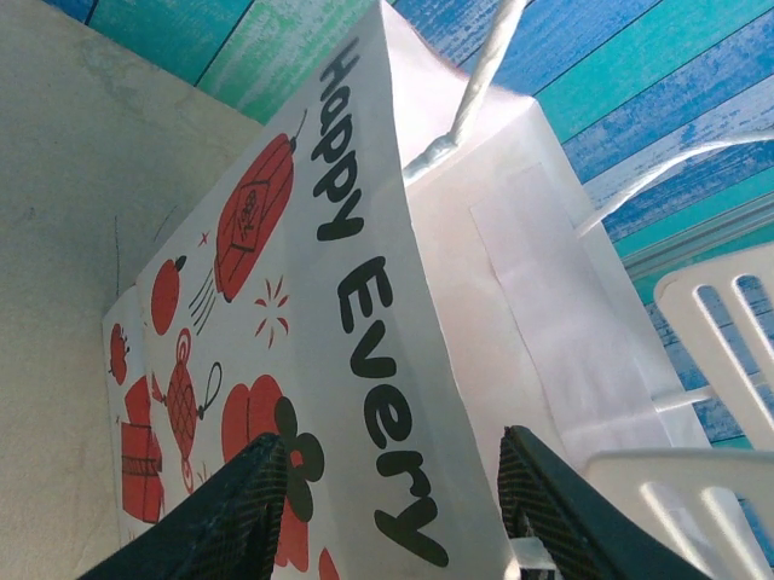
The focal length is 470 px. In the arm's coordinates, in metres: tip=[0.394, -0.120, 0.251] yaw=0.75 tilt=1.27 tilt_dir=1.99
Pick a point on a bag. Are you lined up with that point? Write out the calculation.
Bag: pixel (283, 317)
Going straight down, the gripper lands at: (392, 454)
Gap right in the picture ~ -0.009 m
Gap up in the picture ~ 0.047 m
Picture right, in the arm's axes = (cos(yaw), sin(yaw)) = (cos(0.75), sin(0.75)) = (0.732, 0.682)
Picture up, in the arm's axes = (-sin(yaw), cos(yaw)) = (-0.682, 0.732)
Move = gap right * picture right + gap up * picture up = -0.009 * (0.732, 0.682) + 0.047 * (-0.682, 0.732) = (-0.039, 0.028) m
Target = tip + move = (0.394, -0.120) + (-0.039, 0.028) = (0.355, -0.092) m
Length of the move = sqrt((-0.039)**2 + 0.028**2) = 0.048 m
Lined up (within 0.02 m)? 0.048 >= 0.02, so no
